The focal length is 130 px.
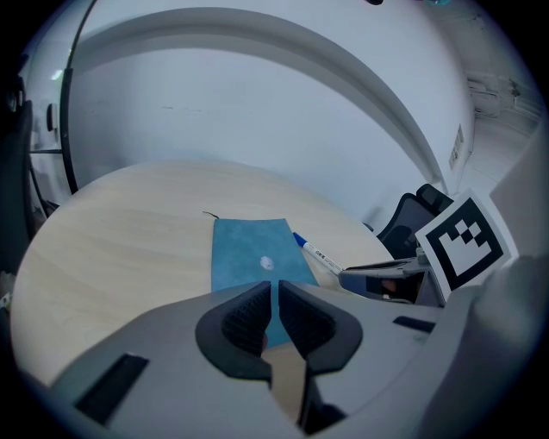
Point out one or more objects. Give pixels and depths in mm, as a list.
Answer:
- blue cover (250, 253): 202 mm

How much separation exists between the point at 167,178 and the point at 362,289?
1.767 feet

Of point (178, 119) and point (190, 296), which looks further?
point (178, 119)

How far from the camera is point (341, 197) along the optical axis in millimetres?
958

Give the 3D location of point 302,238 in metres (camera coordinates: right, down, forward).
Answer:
(0.056, 0.039, 0.260)

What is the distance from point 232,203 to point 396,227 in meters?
1.238

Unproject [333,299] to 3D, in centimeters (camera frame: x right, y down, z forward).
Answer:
(3.7, 5.1, 7.0)

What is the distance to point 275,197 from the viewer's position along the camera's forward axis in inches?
17.07

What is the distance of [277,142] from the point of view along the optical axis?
2.200 feet

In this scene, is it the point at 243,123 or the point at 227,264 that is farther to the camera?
the point at 243,123

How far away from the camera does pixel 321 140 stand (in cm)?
69.1

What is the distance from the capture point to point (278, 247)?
0.752 ft

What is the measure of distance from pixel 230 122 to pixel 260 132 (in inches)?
6.63

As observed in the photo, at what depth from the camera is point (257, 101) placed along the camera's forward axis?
20.82 inches

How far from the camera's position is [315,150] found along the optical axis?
72.5cm

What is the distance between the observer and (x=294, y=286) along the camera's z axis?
9.6 centimetres

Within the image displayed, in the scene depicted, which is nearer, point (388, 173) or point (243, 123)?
point (243, 123)

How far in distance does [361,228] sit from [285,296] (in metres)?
0.500
